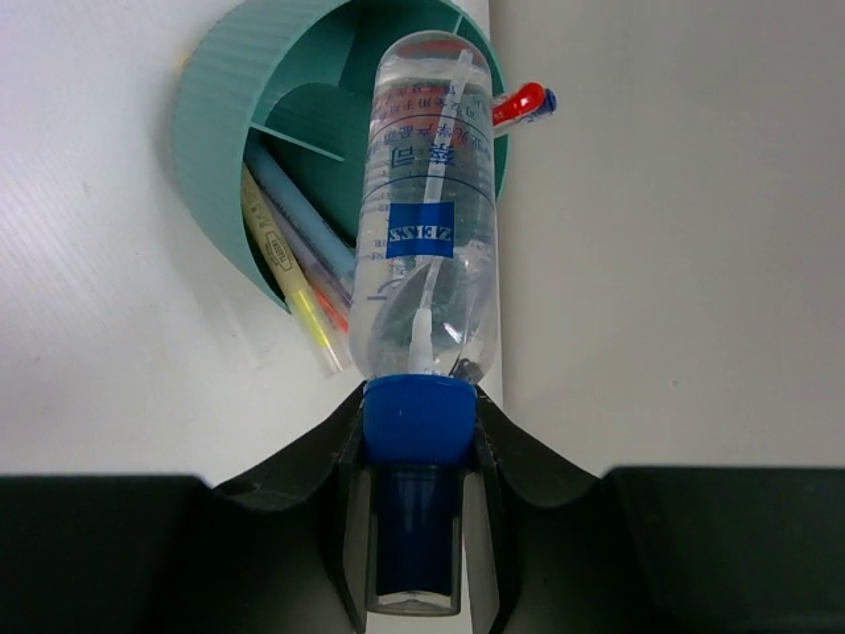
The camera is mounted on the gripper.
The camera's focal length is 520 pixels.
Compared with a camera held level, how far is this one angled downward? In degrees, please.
39°

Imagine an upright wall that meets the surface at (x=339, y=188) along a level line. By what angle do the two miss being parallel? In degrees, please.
5°

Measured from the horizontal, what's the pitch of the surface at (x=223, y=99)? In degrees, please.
89°

